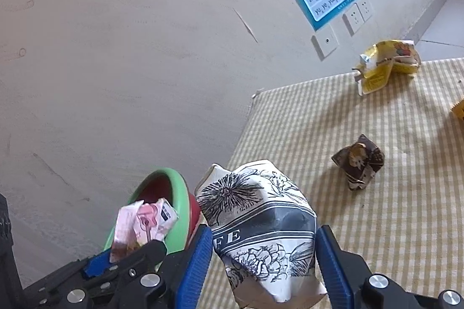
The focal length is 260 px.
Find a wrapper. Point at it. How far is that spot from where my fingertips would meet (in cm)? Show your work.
Where the fingertips would meet: pixel (264, 239), depth ≈ 12.9 cm
Wrapper: pixel (263, 238), depth ≈ 11.1 cm
Forward = object depth − fingertip depth = 11.1 − 12.9 = -1.8 cm
Right of the fingertips ≈ -0.1 cm
Down from the fingertips ≈ -0.6 cm
Distance = √(forward² + right² + down²) = √((-1.8)² + (-0.1)² + (-0.6)²) = 1.9 cm
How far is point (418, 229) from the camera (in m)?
0.205
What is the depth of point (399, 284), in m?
0.186
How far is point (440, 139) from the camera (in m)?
0.243
